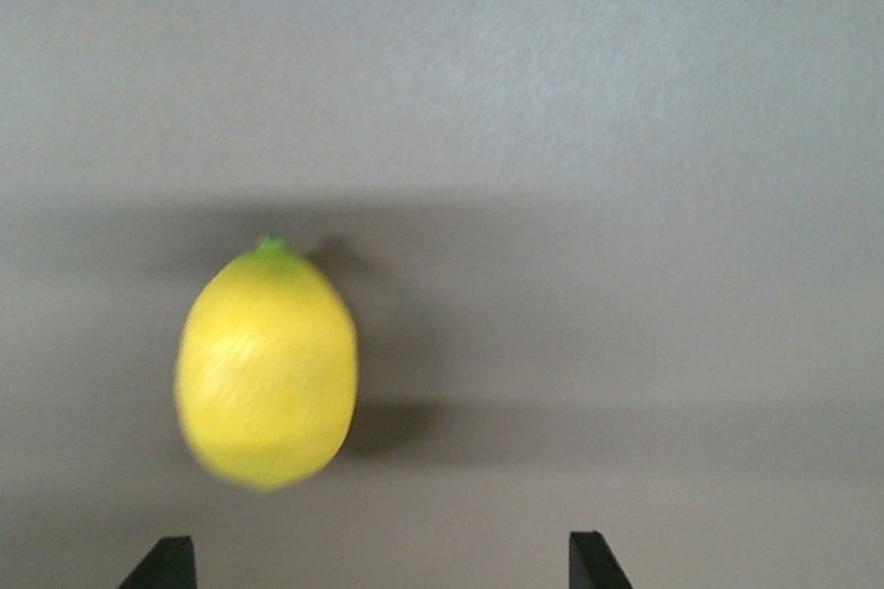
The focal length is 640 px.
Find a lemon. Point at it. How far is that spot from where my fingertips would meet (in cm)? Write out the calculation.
Where the fingertips would meet: pixel (383, 542), depth ≈ 16.4 cm
Lemon: pixel (266, 358), depth ≈ 19.3 cm
Ahead = object depth − fingertip depth = 19.3 − 16.4 = 2.9 cm
Right of the fingertips ≈ -3.7 cm
Down from the fingertips ≈ -4.5 cm
Straight-line distance = √(ahead² + right² + down²) = √(2.9² + (-3.7)² + (-4.5)²) = 6.5 cm
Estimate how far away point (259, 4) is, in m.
0.212
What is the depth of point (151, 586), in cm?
12.6
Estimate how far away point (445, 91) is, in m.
0.218
